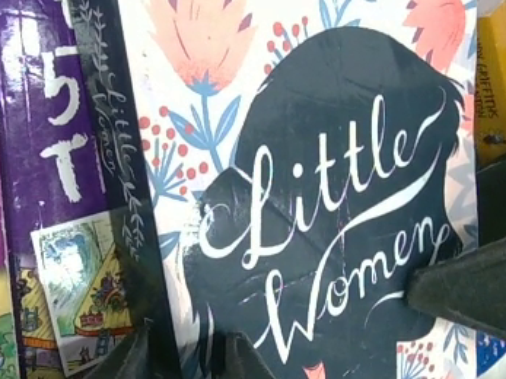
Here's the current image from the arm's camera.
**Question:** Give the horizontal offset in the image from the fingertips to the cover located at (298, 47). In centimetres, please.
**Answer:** Right: 2.8 cm

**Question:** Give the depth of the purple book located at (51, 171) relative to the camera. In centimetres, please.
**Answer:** Approximately 13.4 cm

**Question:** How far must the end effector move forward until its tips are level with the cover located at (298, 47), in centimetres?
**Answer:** Approximately 5.6 cm

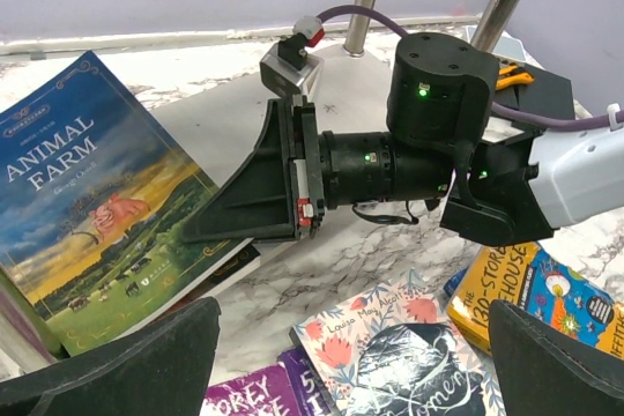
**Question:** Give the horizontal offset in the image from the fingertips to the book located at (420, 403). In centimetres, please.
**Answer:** Right: 4.4 cm

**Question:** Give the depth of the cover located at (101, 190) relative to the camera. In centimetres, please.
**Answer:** Approximately 33.4 cm

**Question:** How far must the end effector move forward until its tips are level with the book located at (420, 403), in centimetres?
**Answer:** Approximately 6.1 cm

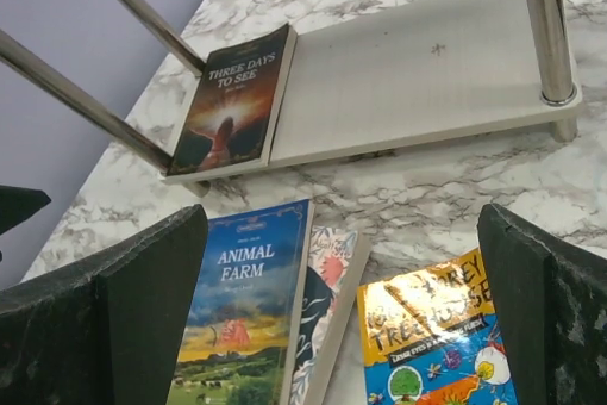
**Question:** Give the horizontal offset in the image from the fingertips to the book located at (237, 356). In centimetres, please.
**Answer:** Left: 10.3 cm

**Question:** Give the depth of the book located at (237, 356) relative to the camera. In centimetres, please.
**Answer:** Approximately 42.0 cm

